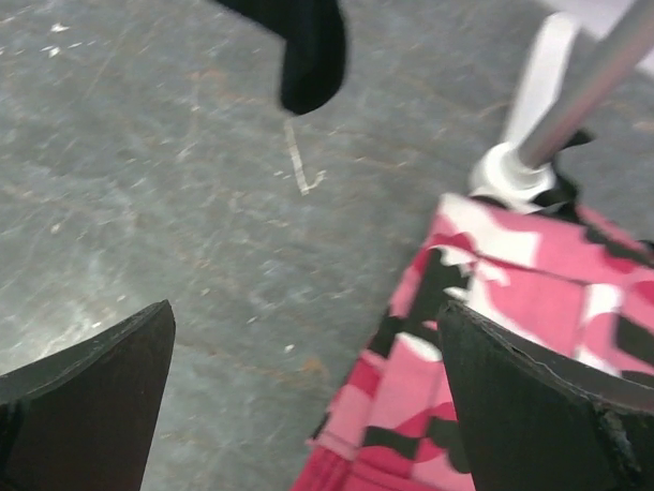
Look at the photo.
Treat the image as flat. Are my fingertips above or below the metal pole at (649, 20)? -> below
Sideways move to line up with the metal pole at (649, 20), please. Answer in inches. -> right 6.7in
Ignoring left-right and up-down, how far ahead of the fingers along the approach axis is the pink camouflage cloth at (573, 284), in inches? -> 3.6in
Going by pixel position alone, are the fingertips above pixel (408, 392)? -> yes
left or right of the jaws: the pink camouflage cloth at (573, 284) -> right
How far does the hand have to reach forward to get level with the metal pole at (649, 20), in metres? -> 0.156m
